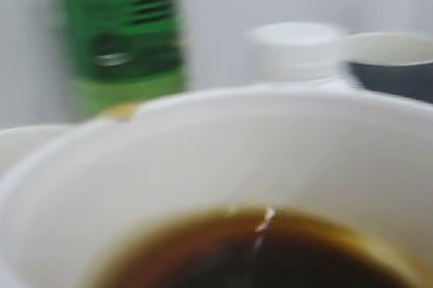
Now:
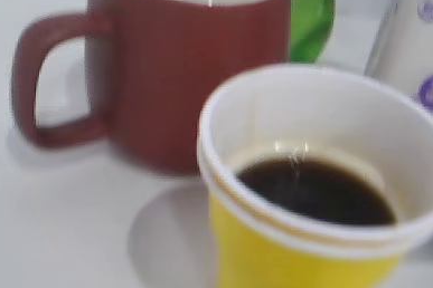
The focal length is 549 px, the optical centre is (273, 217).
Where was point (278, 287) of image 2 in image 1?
out of view
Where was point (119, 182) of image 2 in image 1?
out of view
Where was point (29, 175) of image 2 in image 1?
out of view
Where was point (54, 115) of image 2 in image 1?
out of view
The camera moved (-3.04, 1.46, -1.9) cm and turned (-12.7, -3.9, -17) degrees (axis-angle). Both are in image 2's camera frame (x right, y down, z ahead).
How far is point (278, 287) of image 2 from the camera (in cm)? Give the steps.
In image 1: out of view, so can't triangulate
Estimated depth ~ 14.9 cm
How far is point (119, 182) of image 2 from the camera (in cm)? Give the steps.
In image 1: out of view, so can't triangulate
Estimated depth ~ 24.0 cm
